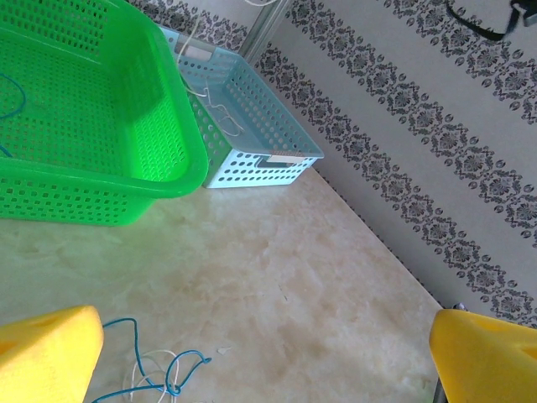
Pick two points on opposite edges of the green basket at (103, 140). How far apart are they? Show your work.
True size: about 18.5 cm
Edge pixels: (20, 112), (192, 112)
Size in the image = 192 - 20 = 172 px
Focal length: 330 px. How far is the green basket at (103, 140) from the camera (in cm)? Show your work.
Distance from the camera = focal length * true size / size in the image = 330 * 18.5 / 172 = 35.5 cm
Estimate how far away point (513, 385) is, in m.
0.065
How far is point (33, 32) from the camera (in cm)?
43.5
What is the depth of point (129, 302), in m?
0.285
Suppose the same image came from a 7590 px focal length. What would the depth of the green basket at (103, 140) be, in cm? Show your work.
Distance from the camera = focal length * true size / size in the image = 7590 * 18.5 / 172 = 816.4 cm
